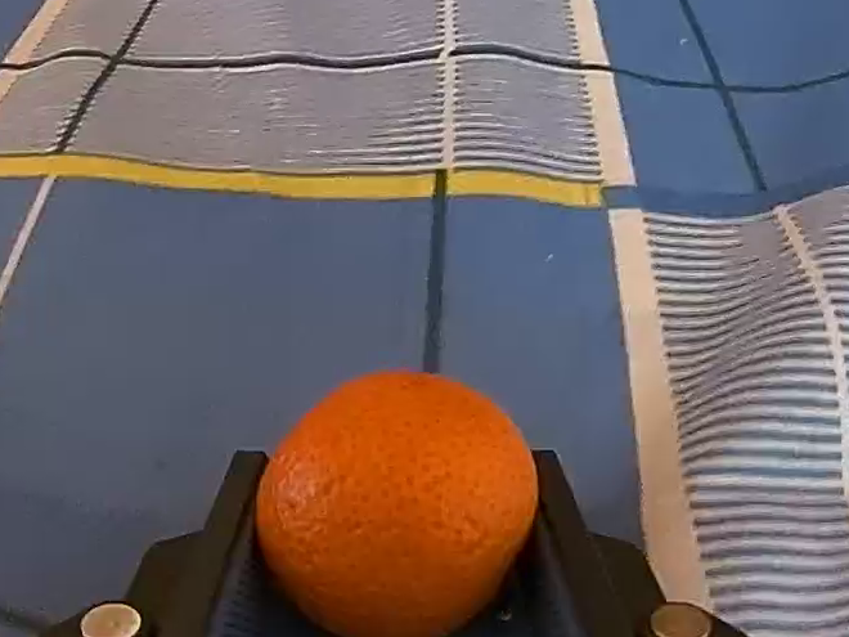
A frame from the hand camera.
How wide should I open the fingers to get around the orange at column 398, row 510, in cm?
3.7
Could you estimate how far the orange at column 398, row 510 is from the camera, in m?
0.092
